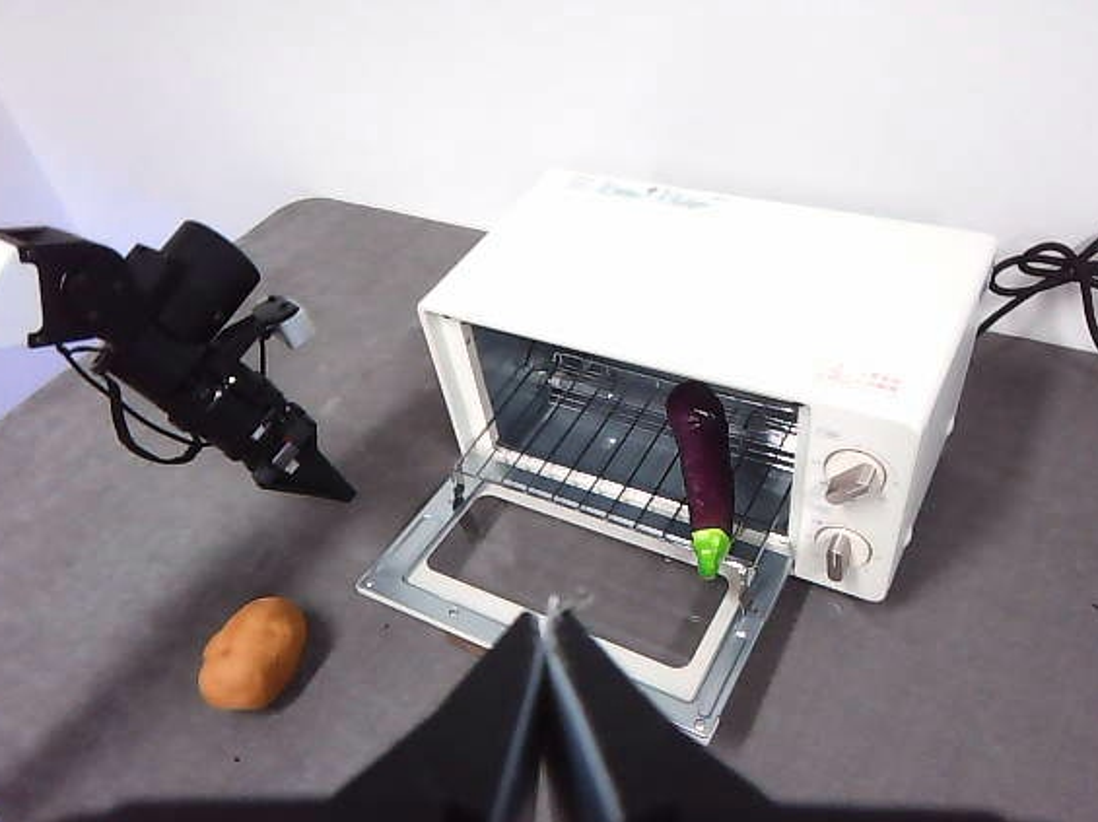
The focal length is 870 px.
Question: If the round orange-brown potato at (x=253, y=651) is struck on the side facing toward the dark purple eggplant at (x=694, y=409), which way does it get knocked from the camera's view, left or right?
Answer: left

Question: Imagine showing someone this image flipped left-to-right; which object would they see farther left, the dark purple eggplant at (x=694, y=409) or the round orange-brown potato at (x=253, y=651)?
Answer: the dark purple eggplant

